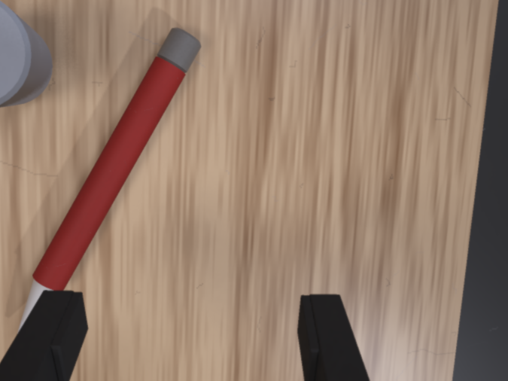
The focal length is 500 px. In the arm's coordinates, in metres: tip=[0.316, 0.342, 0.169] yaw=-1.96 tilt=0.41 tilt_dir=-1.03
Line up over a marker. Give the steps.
Marker: pixel (114, 165)
Spot straight below the gripper: (158, 228)
Offset right in the picture ≈ -0.018 m
Offset up in the picture ≈ 0.028 m
Picture right, in the arm's axes = (cos(yaw), sin(yaw)) = (cos(-1.96), sin(-1.96)) = (-0.379, -0.925)
Picture up, in the arm's axes = (-sin(yaw), cos(yaw)) = (0.925, -0.379)
Move = offset right × picture right + offset up × picture up = -0.018 × (-0.379, -0.925) + 0.028 × (0.925, -0.379) = (0.033, 0.006) m
New position = tip + move = (0.316, 0.342) + (0.033, 0.006) = (0.349, 0.348) m
Distance to move = √(0.033² + 0.006²) = 0.034 m
Lined up to begin with (within 0.02 m)? 0.034 ≥ 0.02, so no
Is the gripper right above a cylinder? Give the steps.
Cylinder: pixel (1, 56)
Spot straight below the gripper: (158, 228)
Offset right in the picture ≈ -0.045 m
Offset up in the picture ≈ 0.063 m
Picture right, in the arm's axes = (cos(yaw), sin(yaw)) = (cos(-1.96), sin(-1.96)) = (-0.379, -0.925)
Picture up, in the arm's axes = (-sin(yaw), cos(yaw)) = (0.925, -0.379)
Move = offset right × picture right + offset up × picture up = -0.045 × (-0.379, -0.925) + 0.063 × (0.925, -0.379) = (0.075, 0.018) m
New position = tip + move = (0.316, 0.342) + (0.075, 0.018) = (0.391, 0.360) m
Distance to move = √(0.075² + 0.018²) = 0.077 m
Lined up (within 0.02 m)? 0.077 ≥ 0.02, so no
